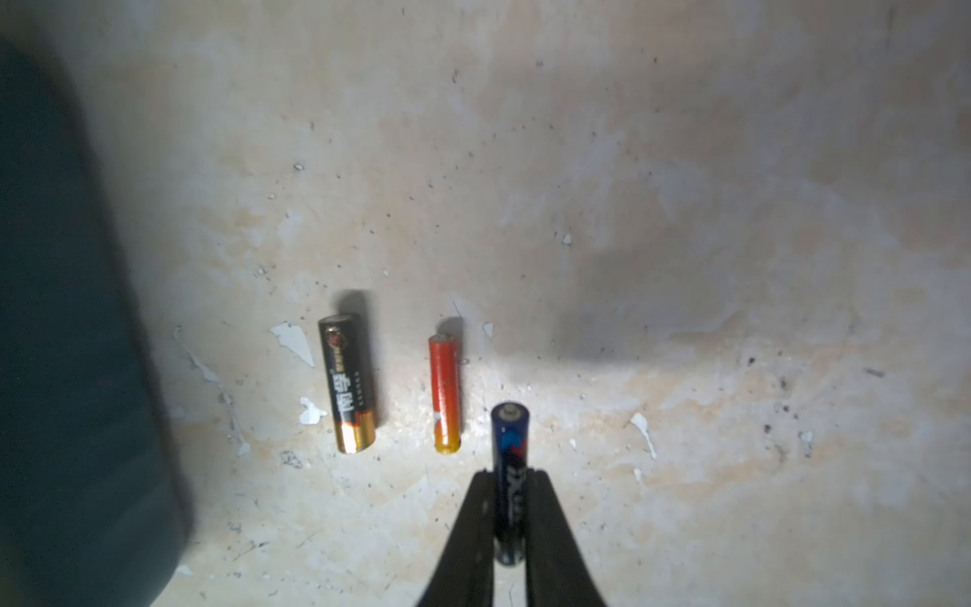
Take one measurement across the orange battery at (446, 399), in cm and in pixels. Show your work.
Real size ≈ 4.4 cm
Endpoints: (443, 334), (450, 453)
Apparent size = √((450 - 443)² + (453 - 334)²) = 119 px
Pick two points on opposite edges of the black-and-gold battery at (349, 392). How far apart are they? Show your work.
Real size ≈ 5.0 cm
Endpoints: (338, 314), (358, 451)
Apparent size = √((358 - 338)² + (451 - 314)²) = 138 px
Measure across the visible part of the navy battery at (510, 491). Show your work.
Real size ≈ 4.2 cm
Endpoints: (510, 401), (510, 566)
Apparent size = 566 - 401 = 165 px
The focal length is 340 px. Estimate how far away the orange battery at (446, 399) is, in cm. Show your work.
Depth = focal length × real size / apparent size = 340 × 4.4 / 119 = 12.6 cm
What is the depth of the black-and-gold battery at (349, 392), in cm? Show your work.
Depth = focal length × real size / apparent size = 340 × 5.0 / 138 = 12.3 cm
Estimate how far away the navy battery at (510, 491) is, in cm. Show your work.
Depth = focal length × real size / apparent size = 340 × 4.2 / 165 = 8.7 cm
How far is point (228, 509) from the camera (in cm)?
15.2
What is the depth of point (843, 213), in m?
0.119
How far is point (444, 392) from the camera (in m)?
0.127
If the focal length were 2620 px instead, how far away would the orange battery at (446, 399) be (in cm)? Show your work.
Depth = focal length × real size / apparent size = 2620 × 4.4 / 119 = 96.9 cm
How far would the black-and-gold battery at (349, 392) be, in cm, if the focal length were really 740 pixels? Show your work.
Depth = focal length × real size / apparent size = 740 × 5.0 / 138 = 26.8 cm
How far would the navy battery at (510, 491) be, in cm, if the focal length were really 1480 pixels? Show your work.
Depth = focal length × real size / apparent size = 1480 × 4.2 / 165 = 37.7 cm
